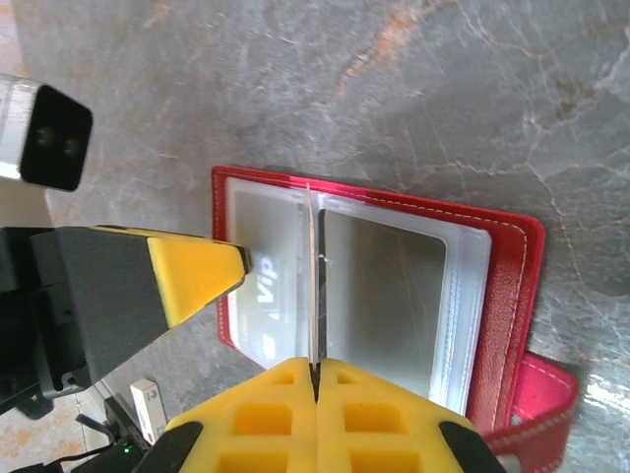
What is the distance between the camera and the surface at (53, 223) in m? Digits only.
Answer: 0.537
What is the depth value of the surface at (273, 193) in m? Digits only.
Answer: 0.170
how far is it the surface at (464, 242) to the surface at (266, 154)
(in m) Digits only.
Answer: 0.102
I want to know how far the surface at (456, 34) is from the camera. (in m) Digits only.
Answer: 0.110
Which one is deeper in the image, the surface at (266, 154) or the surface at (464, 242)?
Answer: surface at (266, 154)
